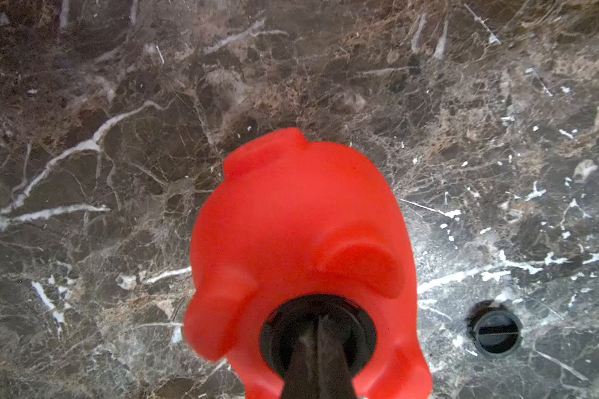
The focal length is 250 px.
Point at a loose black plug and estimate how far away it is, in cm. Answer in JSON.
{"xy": [495, 329], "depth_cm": 18.3}
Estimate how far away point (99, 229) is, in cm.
19.5
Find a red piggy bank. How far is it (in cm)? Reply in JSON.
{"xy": [302, 239], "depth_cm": 8.0}
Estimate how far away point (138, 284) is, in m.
0.20
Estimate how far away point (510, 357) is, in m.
0.19
